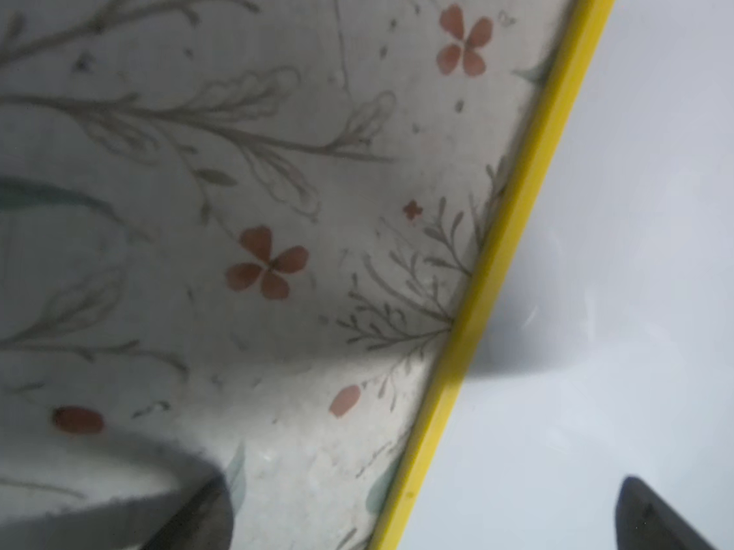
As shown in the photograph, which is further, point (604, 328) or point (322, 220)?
point (604, 328)

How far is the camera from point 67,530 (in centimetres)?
9.5

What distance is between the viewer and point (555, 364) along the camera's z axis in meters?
0.120

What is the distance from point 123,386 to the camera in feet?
0.287

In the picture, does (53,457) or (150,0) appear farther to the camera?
(53,457)

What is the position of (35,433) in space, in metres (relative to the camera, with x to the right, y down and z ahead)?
(-0.057, 0.026, 0.086)

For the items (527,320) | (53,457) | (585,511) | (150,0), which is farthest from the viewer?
(585,511)

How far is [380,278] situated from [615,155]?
64mm

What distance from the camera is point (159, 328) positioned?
0.280 ft

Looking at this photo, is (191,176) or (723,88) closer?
(191,176)

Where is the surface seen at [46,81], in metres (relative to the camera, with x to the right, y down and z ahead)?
(-0.045, -0.026, 0.067)

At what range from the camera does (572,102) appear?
0.298ft

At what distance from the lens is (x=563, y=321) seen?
114 mm

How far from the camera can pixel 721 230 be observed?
0.120m

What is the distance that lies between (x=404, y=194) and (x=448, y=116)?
17mm

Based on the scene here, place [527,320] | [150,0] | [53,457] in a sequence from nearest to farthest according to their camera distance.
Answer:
[150,0] → [53,457] → [527,320]

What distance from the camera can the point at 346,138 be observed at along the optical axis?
81mm

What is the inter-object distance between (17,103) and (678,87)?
0.429ft

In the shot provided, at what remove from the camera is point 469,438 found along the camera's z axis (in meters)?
0.120

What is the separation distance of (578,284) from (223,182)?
0.291 ft

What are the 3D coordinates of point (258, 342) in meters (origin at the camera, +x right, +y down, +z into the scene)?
(-0.021, 0.012, 0.092)

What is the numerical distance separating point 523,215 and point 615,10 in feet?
0.148

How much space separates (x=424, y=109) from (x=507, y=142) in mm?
21
